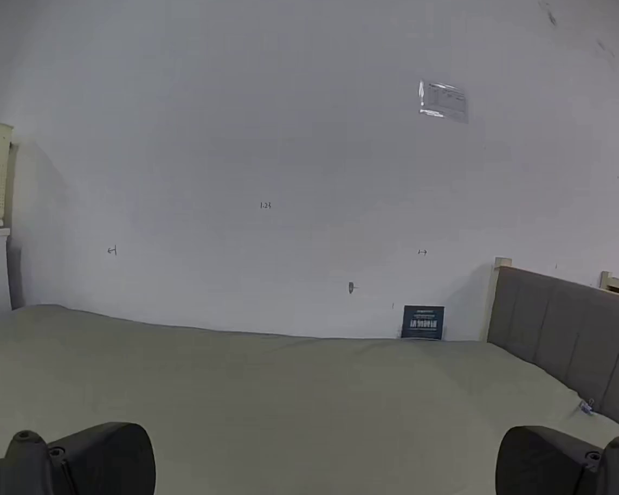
- measured depth of the spot at (380, 288): 115.0 cm.
- the spot at (529, 444) camera depth: 6.0 cm.
- farther object (the spot at (233, 456) | the spot at (315, 325)): The spot at (315, 325).
- depth of the spot at (513, 114): 111.8 cm.
- measured depth of the spot at (114, 359): 71.7 cm.
- camera range to the spot at (451, 450): 44.7 cm.
- measured distance the spot at (114, 359) to the spot at (315, 325): 71.9 cm.
